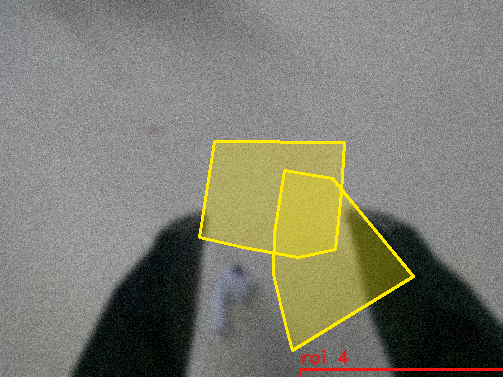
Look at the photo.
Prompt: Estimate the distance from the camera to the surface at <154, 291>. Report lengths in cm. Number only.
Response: 6.1

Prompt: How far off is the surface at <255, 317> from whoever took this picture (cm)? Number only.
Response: 13.3

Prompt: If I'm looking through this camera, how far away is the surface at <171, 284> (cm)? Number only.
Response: 6.3

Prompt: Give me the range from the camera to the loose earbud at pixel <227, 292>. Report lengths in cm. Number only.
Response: 13.4

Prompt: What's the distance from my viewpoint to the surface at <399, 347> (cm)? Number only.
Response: 6.8

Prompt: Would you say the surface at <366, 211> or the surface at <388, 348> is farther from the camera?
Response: surface at <366, 211>

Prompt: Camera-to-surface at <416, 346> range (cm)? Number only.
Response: 6.2

